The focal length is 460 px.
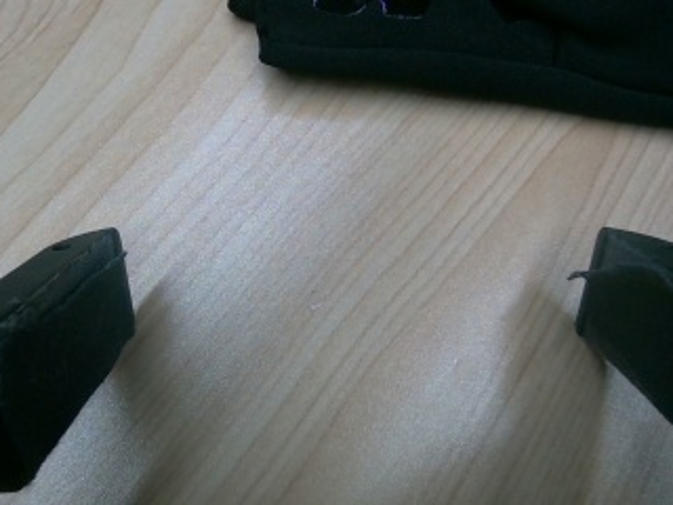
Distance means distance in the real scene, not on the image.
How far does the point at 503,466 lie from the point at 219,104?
0.104 meters

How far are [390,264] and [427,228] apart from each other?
0.013 metres

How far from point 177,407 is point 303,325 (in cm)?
3.0

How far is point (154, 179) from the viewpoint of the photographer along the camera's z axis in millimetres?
107

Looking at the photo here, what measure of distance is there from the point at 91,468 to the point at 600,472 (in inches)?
3.76

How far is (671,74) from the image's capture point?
4.40 inches

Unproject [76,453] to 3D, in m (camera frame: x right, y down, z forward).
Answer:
(-0.049, 0.038, 0.084)

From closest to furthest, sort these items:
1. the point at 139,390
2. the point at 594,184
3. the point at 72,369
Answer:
the point at 72,369 < the point at 139,390 < the point at 594,184

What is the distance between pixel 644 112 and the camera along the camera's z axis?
0.115 m

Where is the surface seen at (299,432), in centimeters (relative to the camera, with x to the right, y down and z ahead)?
(-0.7, 3.4, 8.7)

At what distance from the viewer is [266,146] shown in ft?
0.368

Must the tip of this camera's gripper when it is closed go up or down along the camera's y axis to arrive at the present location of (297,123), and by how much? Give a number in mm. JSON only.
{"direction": "up", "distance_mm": 35}

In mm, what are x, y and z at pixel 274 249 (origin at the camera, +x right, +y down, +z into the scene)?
(-14, -1, 102)

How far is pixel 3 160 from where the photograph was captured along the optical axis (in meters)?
0.108

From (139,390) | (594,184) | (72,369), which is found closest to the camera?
(72,369)

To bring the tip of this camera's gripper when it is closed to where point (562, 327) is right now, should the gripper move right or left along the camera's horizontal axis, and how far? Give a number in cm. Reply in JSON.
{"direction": "right", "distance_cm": 4.1}

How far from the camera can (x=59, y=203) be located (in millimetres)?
104

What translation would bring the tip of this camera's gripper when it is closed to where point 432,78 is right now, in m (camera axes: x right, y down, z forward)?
(0.018, -0.046, 0.003)

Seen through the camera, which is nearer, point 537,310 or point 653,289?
point 653,289

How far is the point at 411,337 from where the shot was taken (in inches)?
3.75

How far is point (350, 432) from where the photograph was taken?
0.088 m

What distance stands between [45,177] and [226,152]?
0.044 meters

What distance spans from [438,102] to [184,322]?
83 millimetres

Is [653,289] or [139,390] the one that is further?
[139,390]

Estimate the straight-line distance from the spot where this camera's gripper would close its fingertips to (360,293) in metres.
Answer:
0.015

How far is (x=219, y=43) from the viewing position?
0.408 ft

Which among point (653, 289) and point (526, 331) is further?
point (526, 331)
